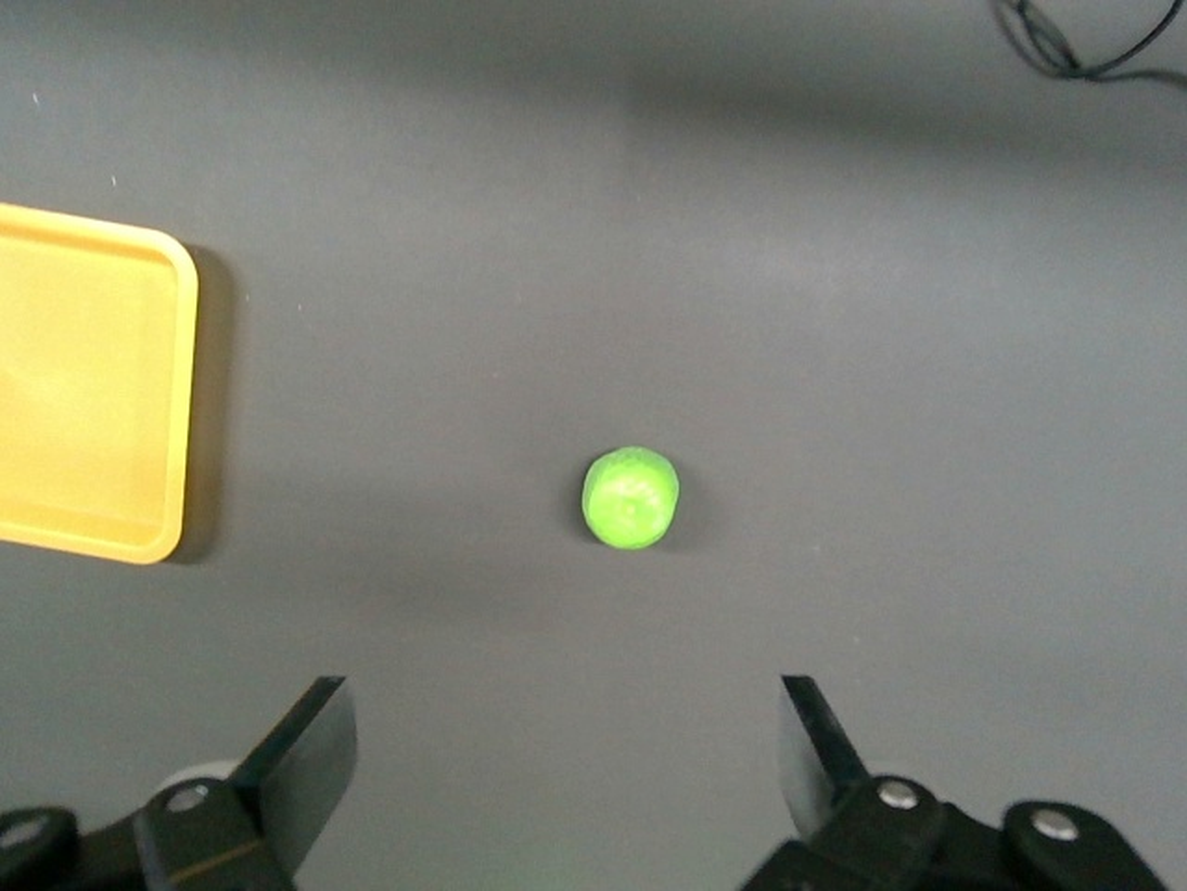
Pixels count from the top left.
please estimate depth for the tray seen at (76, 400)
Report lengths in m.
0.585 meters
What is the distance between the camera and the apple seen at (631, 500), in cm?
50.6 centimeters
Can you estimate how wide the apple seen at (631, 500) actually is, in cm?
6.8 centimeters
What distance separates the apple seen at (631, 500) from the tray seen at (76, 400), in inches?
18.3 inches
